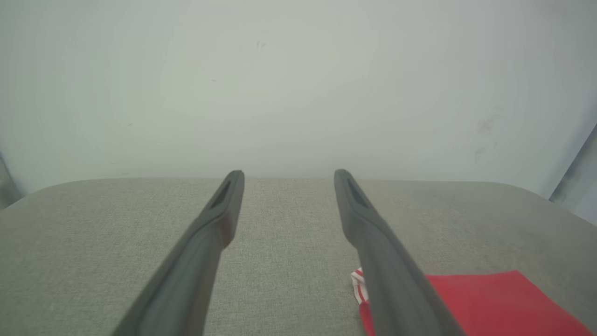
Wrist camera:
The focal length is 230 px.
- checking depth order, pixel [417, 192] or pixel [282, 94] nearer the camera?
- Pixel [417, 192]
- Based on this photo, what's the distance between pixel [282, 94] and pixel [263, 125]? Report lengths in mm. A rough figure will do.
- 94 mm
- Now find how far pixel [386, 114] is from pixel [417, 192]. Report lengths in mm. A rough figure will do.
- 269 mm
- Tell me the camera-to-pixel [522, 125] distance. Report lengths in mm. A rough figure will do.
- 745 mm
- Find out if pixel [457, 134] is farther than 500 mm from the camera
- Yep
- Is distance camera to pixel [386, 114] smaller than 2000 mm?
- Yep
